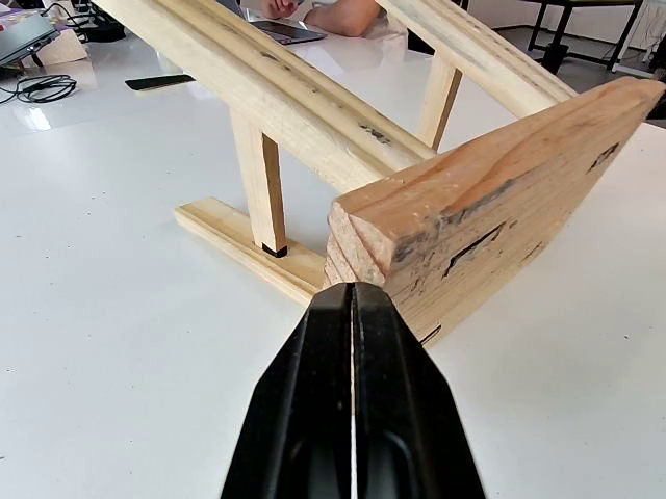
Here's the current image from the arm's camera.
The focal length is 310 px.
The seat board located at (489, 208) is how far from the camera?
Estimated at 11.8 cm.

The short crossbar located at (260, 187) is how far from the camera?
Estimated at 19.6 cm.

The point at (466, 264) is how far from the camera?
Estimated at 14.1 cm.

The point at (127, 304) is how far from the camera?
Estimated at 23.0 cm.

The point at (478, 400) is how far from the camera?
Estimated at 18.6 cm.

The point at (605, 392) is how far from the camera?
Estimated at 19.2 cm.

